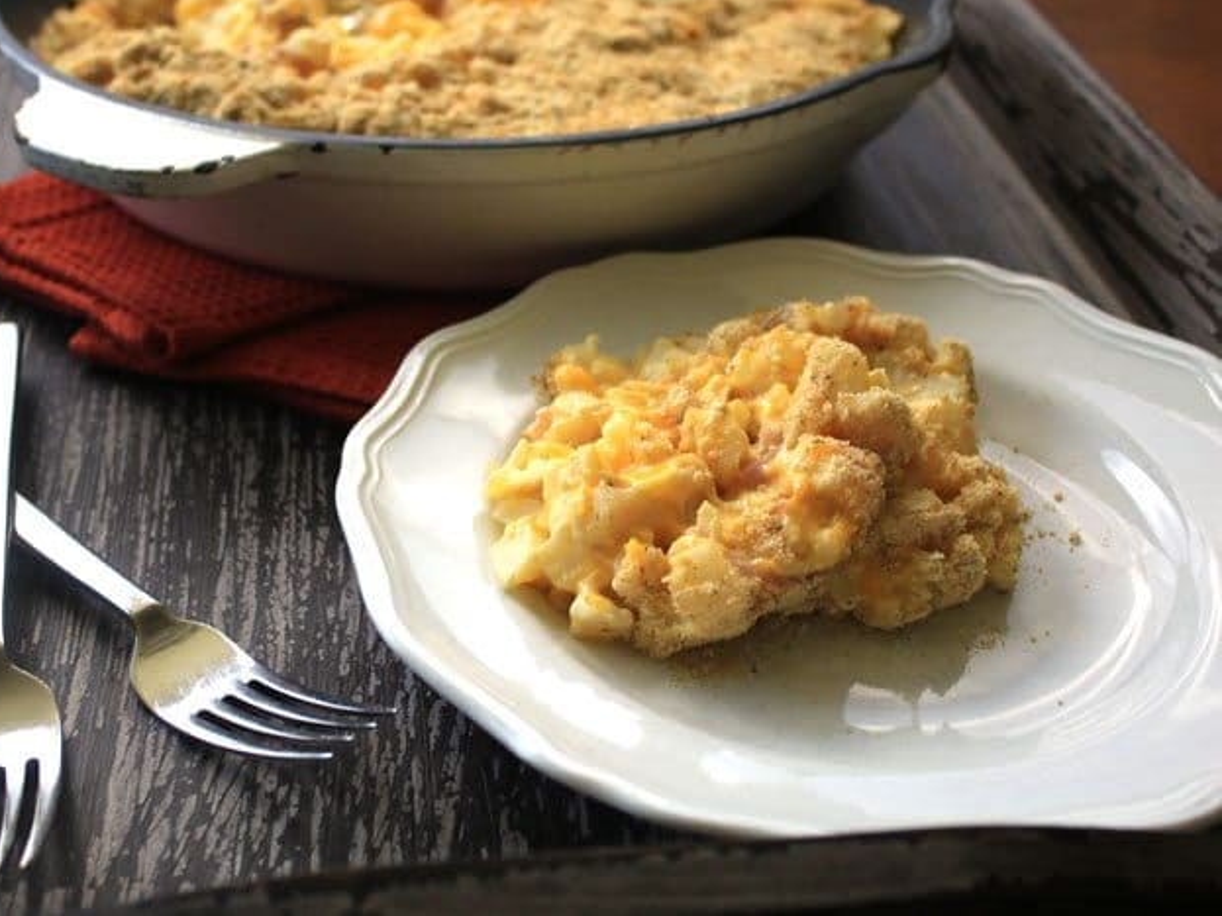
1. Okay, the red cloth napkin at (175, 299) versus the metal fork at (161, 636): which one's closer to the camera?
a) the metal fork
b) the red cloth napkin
a)
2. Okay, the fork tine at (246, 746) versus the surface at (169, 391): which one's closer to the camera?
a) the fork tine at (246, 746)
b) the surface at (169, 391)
a)
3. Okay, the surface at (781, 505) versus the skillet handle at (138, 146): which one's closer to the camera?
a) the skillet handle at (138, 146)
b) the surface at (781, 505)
b)
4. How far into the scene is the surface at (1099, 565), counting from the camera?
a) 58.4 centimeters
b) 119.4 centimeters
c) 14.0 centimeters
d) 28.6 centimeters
a)
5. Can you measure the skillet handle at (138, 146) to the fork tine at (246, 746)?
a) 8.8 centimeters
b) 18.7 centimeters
b)
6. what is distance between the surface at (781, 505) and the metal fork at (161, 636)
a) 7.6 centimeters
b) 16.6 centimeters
b)
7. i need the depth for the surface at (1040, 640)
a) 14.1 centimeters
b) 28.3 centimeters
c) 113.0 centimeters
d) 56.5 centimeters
d)
